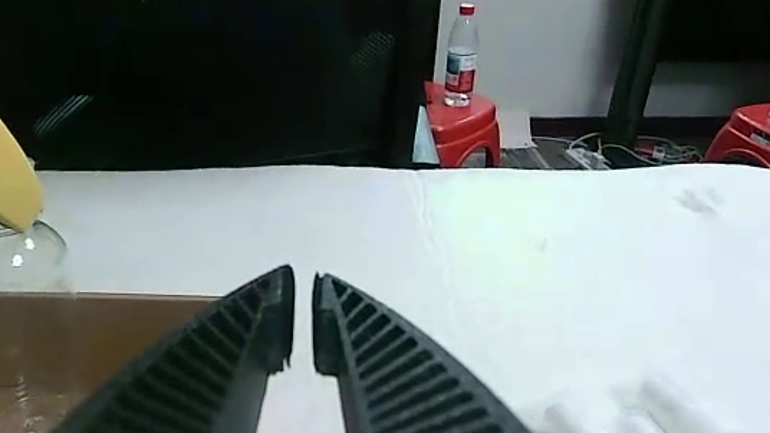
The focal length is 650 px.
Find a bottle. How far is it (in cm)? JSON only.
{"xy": [463, 36], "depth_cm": 138.8}
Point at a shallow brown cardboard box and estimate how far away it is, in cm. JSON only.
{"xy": [112, 327], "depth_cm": 27.2}
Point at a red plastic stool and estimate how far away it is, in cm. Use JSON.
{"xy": [467, 130], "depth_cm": 145.1}
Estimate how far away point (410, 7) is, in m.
0.563
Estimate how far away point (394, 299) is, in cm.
35.2
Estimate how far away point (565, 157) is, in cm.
215.7
